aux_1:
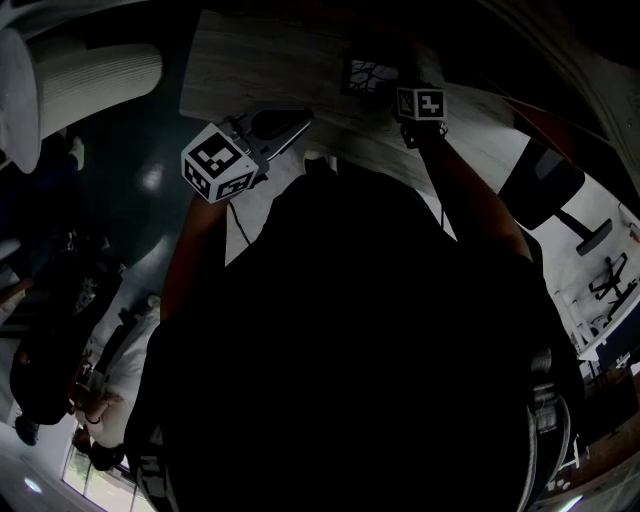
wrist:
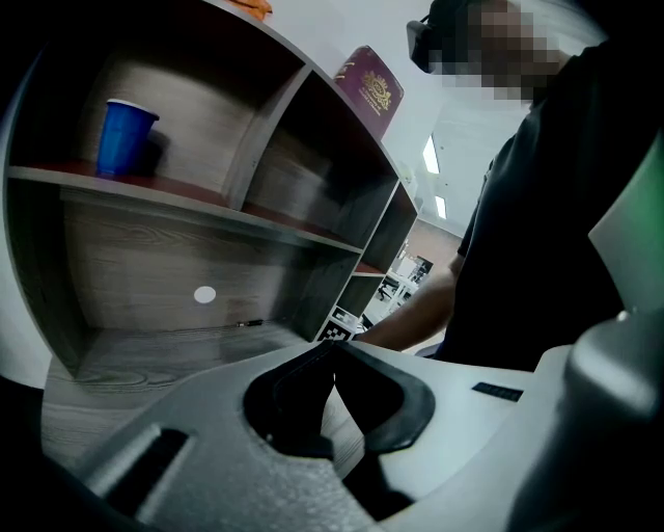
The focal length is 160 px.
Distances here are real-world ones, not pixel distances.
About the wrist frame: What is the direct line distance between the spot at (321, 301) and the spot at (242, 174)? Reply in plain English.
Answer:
Estimated: 15.6 inches.
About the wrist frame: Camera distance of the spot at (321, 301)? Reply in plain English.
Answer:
Approximately 18.6 inches.
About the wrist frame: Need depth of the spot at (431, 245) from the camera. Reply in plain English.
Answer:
Its depth is about 180.0 inches.
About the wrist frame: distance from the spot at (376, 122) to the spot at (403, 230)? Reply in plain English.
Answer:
Estimated: 15.7 inches.
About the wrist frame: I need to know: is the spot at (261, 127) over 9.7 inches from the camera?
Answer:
Nope
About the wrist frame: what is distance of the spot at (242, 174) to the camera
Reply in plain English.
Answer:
Its depth is about 6.0 inches.
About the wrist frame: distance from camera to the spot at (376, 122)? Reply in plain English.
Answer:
I'd say 10.7 inches.
